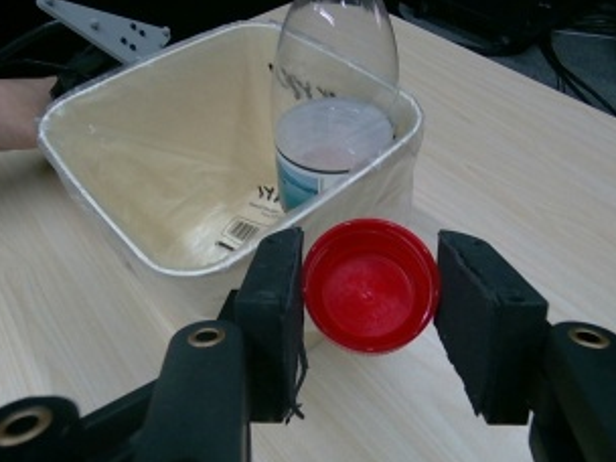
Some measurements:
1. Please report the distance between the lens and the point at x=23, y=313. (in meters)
0.334 meters
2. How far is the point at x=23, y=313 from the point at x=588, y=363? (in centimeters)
37.3 centimeters
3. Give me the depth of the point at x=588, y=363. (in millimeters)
59 millimeters
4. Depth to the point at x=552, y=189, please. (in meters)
0.375 meters
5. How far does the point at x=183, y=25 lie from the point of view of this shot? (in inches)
37.0 inches
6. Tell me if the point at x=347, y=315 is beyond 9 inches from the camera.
no
